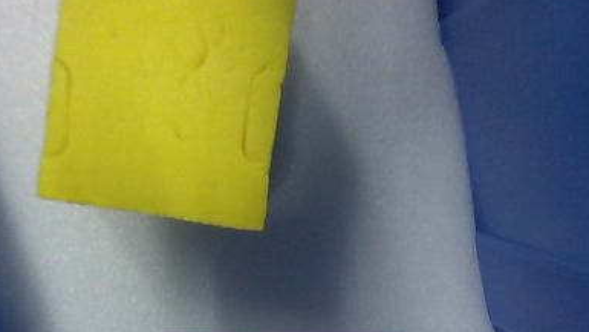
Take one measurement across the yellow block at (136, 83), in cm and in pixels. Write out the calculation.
Physical span ≈ 5.7 cm
Endpoints: (52, 71), (278, 103)
Apparent span = √((278 − 52)² + (103 − 71)²) = 228 px
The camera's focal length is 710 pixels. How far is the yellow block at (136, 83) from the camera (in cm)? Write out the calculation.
Distance from the camera = focal length × physical span ÷ apparent span = 710 × 5.7 ÷ 228 = 17.8 cm
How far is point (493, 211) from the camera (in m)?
0.226
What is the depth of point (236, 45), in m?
0.175
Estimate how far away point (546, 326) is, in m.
0.201
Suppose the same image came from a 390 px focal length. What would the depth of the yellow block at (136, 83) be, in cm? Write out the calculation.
Distance from the camera = focal length × physical span ÷ apparent span = 390 × 5.7 ÷ 228 = 9.8 cm
